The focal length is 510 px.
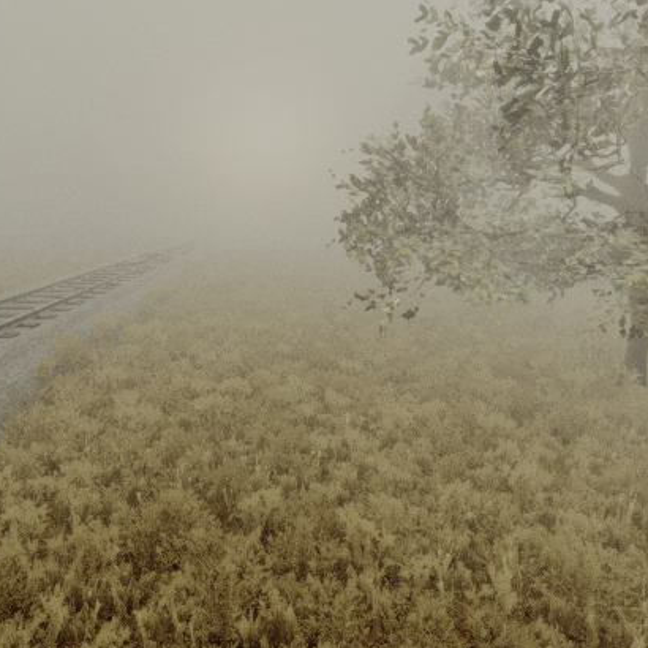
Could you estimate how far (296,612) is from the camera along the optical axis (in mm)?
4818

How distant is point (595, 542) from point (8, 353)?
1072 cm

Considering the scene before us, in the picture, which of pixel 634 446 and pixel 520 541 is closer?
pixel 520 541

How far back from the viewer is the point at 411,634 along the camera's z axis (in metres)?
4.49

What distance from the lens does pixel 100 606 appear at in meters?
4.56

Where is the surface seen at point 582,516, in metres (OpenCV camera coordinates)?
(2.94, 2.16, 6.13)

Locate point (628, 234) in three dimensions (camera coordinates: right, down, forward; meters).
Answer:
(5.00, -1.50, 8.38)

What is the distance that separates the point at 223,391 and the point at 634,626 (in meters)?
6.69

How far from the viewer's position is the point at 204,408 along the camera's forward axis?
9.25 meters

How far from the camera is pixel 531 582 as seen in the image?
521cm

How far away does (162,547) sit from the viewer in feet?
17.4

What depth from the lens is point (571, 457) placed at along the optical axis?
27.0 feet

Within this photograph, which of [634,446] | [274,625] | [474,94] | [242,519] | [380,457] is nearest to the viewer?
[274,625]

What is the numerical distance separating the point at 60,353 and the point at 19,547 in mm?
6238

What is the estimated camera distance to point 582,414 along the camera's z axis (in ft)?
29.1

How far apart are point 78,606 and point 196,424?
12.4ft

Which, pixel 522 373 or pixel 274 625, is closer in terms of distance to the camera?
pixel 274 625

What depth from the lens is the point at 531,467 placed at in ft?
22.9

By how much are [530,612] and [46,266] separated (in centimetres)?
2746

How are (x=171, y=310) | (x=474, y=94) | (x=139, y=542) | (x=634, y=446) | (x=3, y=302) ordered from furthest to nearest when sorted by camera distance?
(x=474, y=94) → (x=171, y=310) → (x=3, y=302) → (x=634, y=446) → (x=139, y=542)

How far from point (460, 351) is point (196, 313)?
852cm

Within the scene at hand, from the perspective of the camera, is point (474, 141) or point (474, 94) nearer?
point (474, 141)

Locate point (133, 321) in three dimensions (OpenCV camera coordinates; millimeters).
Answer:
(-5436, -114, 14291)
